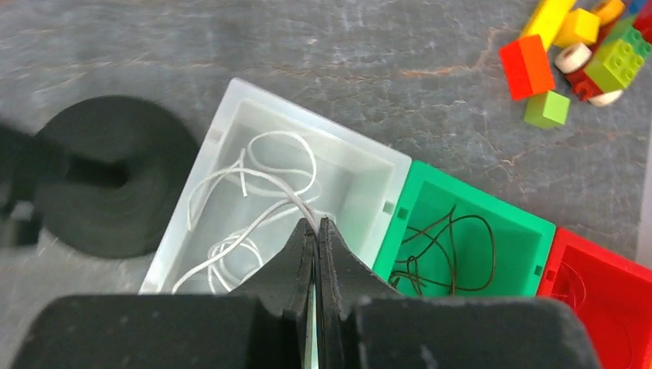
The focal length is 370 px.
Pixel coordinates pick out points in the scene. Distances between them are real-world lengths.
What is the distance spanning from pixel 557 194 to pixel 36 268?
1.446 ft

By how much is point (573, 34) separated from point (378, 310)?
0.41 m

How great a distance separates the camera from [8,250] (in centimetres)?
12.7

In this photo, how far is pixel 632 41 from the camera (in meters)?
0.33

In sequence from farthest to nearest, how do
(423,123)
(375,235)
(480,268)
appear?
(423,123), (480,268), (375,235)

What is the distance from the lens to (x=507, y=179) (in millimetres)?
349

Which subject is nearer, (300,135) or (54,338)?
(54,338)

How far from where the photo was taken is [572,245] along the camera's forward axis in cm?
26.6

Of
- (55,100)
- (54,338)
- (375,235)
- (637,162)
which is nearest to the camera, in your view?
(54,338)

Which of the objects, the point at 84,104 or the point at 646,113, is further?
the point at 646,113

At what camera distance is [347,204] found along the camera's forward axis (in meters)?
0.29

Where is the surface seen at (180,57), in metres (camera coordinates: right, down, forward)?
(-0.110, -0.095, 0.278)

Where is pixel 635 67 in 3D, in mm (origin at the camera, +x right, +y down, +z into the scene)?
(272, -102, 329)

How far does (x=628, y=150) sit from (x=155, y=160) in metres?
0.45

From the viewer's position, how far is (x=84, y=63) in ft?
0.86

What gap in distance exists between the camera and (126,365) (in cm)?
3.0

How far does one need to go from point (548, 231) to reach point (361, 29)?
0.21m

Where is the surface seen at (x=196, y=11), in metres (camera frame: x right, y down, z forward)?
(-0.099, -0.132, 0.281)

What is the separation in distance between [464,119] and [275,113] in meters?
0.20

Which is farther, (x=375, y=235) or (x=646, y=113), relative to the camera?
(x=646, y=113)

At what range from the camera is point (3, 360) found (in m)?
0.24

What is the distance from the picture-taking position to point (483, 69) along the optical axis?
13.60 inches

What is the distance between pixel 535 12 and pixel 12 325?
1.635 ft
